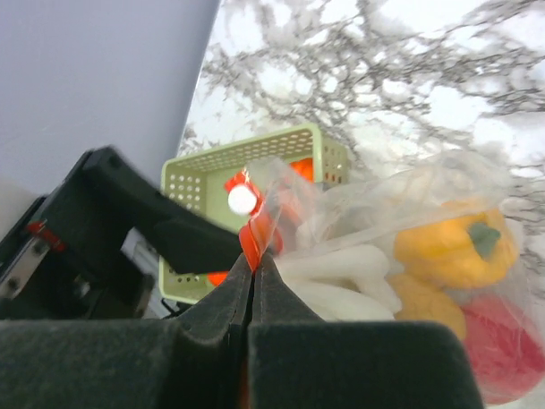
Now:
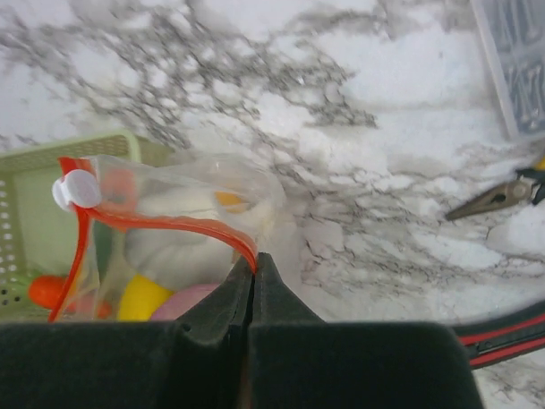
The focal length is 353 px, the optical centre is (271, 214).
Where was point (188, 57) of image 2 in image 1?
[359, 62]
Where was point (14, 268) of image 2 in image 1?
hidden
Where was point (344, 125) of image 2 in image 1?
[532, 112]
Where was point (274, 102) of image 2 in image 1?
[446, 95]
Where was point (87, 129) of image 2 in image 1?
[263, 133]
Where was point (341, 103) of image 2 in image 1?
[530, 88]
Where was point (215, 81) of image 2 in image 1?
[384, 81]
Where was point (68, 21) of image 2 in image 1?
[258, 46]
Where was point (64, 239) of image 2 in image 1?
[234, 228]
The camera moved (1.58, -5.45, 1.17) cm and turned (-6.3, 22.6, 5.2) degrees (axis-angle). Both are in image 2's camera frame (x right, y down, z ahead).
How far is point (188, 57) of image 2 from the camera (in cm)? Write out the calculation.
Same point in image 1: (359, 62)
Lens distortion: small
Corrected for the turn = (359, 62) rotated by (6.3, -22.6, -5.2) degrees = (202, 14)
Parallax in y = 14 − 57 = -43 px
Pixels from centre = 14 − 214 = -200 px
Depth = (focal length × move down − pixels from centre × move ahead) ÷ parallax = (353 × (-5.45) − (-200) × 1.17) ÷ (-43) = (-1923.85 − (-234)) ÷ (-43) = -1689.85 ÷ (-43) = 39.3 cm
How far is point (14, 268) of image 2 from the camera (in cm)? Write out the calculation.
Same point in image 1: hidden, so can't triangulate
Estimated depth ≈ 47.9 cm
